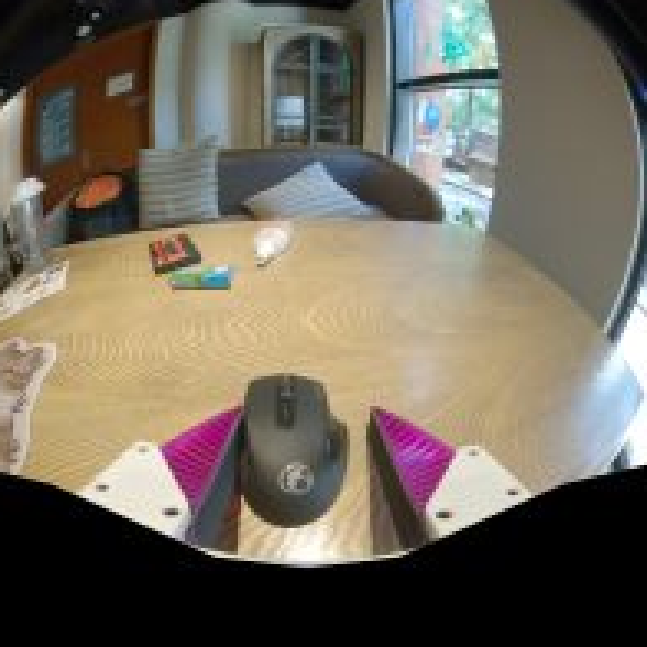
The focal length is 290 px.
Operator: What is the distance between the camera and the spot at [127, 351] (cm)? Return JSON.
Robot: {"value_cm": 25.4}
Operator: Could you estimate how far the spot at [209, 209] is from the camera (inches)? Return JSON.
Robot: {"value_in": 48.7}
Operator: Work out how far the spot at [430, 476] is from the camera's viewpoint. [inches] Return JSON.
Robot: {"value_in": 3.5}
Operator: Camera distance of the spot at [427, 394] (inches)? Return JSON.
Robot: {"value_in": 9.4}
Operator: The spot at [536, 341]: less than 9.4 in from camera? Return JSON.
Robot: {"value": false}
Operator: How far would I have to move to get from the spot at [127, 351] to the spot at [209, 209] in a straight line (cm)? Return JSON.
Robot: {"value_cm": 119.0}
